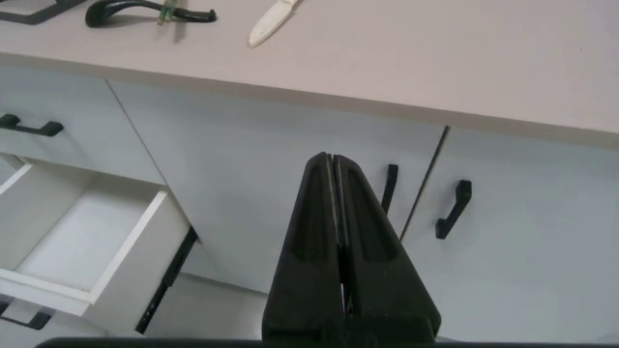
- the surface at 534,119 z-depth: 290mm.
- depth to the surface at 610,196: 343mm.
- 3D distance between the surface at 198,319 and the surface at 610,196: 952mm.
